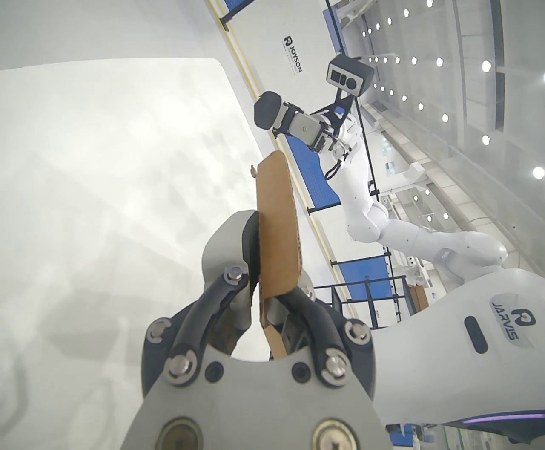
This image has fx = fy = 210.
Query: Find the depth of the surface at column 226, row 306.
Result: Maybe 8.3 cm.
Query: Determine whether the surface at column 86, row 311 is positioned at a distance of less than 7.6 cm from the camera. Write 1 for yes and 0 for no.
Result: 0
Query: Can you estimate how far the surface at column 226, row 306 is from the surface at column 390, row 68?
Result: approx 791.3 cm
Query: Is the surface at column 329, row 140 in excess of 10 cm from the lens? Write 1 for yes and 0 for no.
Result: 1
